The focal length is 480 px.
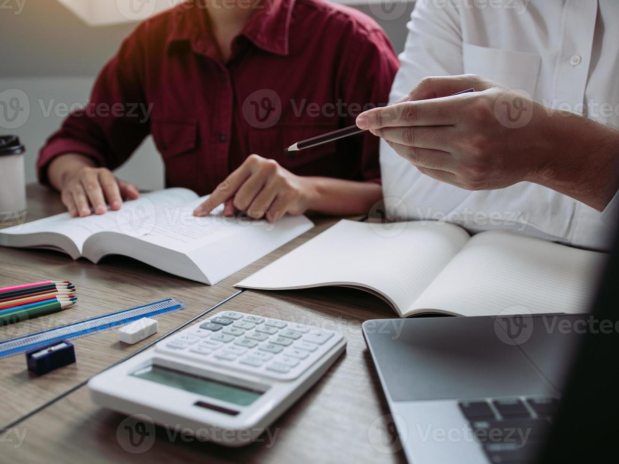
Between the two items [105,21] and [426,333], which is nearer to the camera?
[426,333]

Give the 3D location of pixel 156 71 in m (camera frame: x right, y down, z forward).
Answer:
(-0.42, -0.44, 1.31)

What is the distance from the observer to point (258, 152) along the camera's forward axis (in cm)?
120

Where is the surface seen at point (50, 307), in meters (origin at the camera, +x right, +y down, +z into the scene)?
(-0.30, 0.09, 0.54)

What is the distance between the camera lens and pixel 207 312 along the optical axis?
554mm

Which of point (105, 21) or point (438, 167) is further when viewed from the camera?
point (105, 21)

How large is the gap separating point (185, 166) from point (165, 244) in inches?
25.9

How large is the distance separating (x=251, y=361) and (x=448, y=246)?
41cm

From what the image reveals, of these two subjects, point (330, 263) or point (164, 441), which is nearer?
point (164, 441)

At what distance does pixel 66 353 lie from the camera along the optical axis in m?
0.44

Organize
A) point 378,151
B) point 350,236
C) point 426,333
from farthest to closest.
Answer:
point 378,151 → point 350,236 → point 426,333

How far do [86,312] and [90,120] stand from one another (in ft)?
3.03

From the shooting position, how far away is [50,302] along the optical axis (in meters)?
0.54

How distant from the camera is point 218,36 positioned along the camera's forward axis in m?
1.23

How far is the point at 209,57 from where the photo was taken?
3.87ft

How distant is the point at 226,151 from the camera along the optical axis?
120cm

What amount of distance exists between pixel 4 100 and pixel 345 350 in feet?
6.89

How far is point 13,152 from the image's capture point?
93 cm

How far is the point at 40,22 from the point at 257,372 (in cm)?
198

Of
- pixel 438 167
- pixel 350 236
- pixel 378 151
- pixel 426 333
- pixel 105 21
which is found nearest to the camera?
pixel 426 333

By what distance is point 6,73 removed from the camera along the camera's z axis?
6.28ft

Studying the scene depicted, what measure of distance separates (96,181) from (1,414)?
2.13 feet

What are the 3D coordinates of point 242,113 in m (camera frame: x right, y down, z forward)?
(-0.17, -0.29, 1.19)
